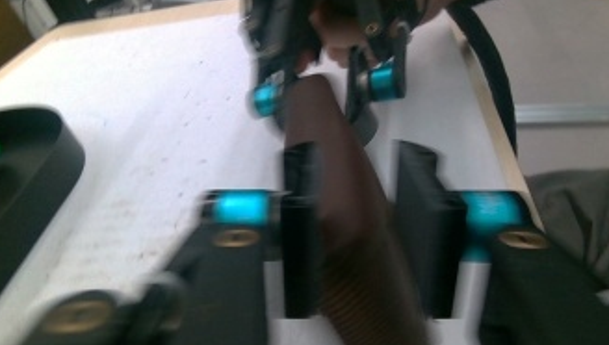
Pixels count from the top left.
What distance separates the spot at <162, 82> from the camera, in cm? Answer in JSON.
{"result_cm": 39.2}
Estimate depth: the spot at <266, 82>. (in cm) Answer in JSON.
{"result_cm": 20.0}
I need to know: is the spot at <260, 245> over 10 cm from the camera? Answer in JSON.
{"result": false}
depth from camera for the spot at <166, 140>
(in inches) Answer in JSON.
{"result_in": 12.5}
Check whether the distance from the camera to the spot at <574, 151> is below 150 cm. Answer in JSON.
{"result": true}
